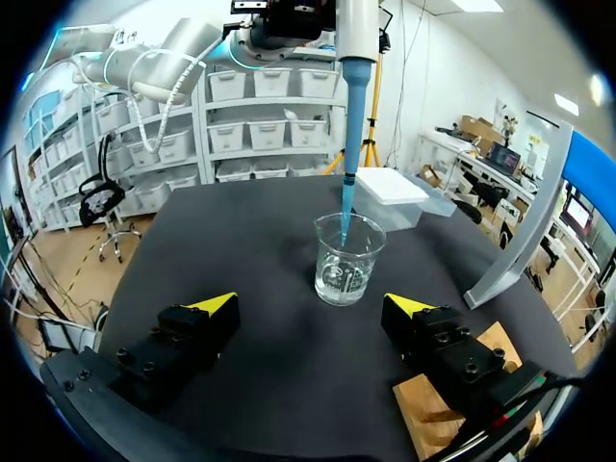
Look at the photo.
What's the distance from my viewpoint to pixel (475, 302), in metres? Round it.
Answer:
0.18m.
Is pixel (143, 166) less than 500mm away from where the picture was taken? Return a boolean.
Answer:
False
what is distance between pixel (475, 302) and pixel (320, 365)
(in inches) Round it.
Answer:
8in.
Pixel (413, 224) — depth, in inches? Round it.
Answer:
13in.
